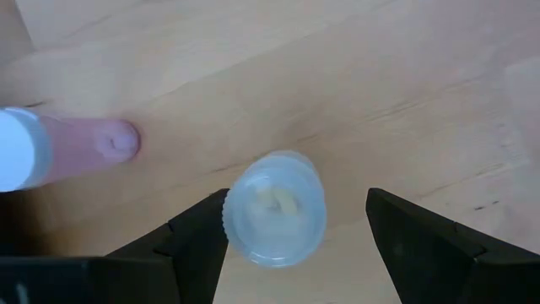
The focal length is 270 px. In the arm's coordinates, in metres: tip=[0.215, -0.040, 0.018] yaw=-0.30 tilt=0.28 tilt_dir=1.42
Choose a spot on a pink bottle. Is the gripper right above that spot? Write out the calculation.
Pink bottle: at (55, 148)
Where the gripper would land: (297, 202)
Error right in the image ≈ -0.086 m
Error up in the image ≈ 0.022 m
Image right, in the arm's axes = (cos(yaw), sin(yaw)) = (cos(-0.30), sin(-0.30)) = (0.955, -0.296)
Image up, in the arm's axes = (-sin(yaw), cos(yaw)) = (0.296, 0.955)
Move = error right × image right + error up × image up = -0.086 × (0.955, -0.296) + 0.022 × (0.296, 0.955) = (-0.076, 0.046) m
New position = tip + move = (0.215, -0.040) + (-0.076, 0.046) = (0.139, 0.006) m
Distance to move = √((-0.076)² + 0.046²) = 0.089 m
Lined up (within 0.02 m)? 0.089 ≥ 0.02, so no
